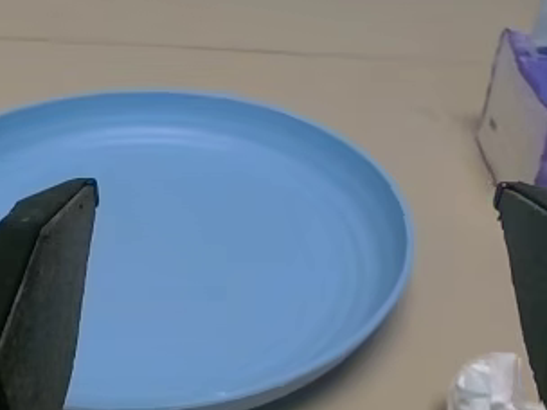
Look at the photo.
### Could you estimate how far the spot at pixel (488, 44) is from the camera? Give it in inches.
Approximately 19.5 in.

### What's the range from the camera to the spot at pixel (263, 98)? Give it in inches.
Approximately 15.5 in.

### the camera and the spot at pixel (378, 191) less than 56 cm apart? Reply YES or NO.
YES.

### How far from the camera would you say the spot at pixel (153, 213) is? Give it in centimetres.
Approximately 28.3 cm.

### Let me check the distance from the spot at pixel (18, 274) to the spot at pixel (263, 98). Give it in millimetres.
Approximately 316 mm.

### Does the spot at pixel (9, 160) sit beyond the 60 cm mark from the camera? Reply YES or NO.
NO.

